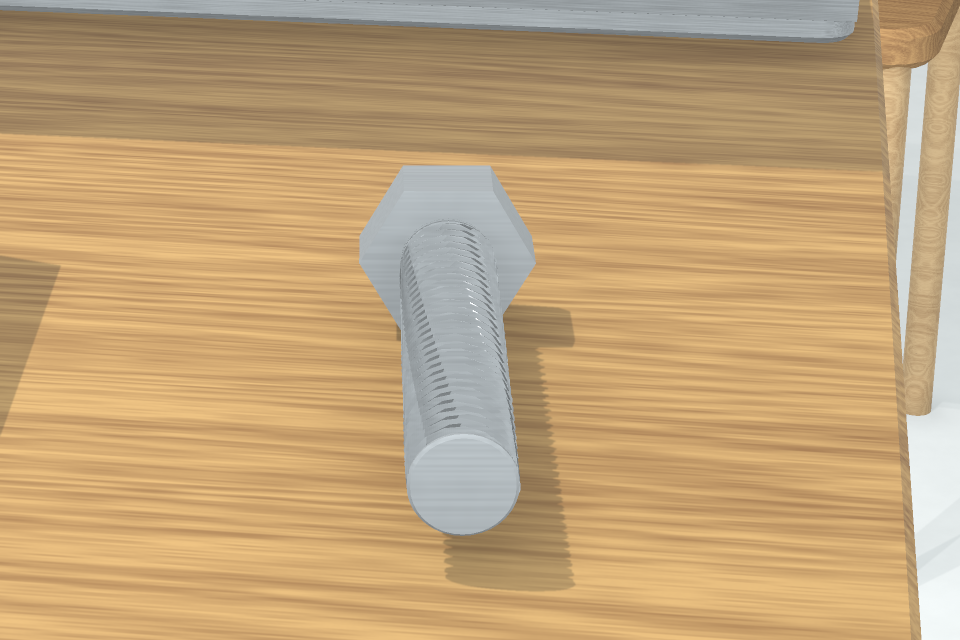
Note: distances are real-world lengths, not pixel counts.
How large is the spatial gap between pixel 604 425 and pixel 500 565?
2.41 inches

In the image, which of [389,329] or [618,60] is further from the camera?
[618,60]

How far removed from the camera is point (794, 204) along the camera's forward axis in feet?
2.100

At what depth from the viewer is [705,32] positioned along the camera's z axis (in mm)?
759

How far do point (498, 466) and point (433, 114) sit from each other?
246 millimetres

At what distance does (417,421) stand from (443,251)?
0.239 feet

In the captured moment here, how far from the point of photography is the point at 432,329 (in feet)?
1.661

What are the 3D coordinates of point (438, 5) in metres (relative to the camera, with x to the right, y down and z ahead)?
(-0.012, -0.087, 0.762)

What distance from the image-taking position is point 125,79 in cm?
71.9

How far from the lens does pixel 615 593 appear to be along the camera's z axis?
1.521 feet

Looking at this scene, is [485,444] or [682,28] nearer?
[485,444]

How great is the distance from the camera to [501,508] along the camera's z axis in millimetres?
467

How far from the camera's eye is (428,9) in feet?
2.504

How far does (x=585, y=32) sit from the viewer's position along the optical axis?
0.764 meters

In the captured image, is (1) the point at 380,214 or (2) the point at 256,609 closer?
(2) the point at 256,609

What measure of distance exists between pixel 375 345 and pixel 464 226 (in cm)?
3.1

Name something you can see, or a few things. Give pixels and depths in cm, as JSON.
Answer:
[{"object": "bolt", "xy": [452, 336], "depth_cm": 50.0}]

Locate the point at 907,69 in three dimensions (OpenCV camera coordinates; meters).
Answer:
(0.298, -0.175, 1.916)
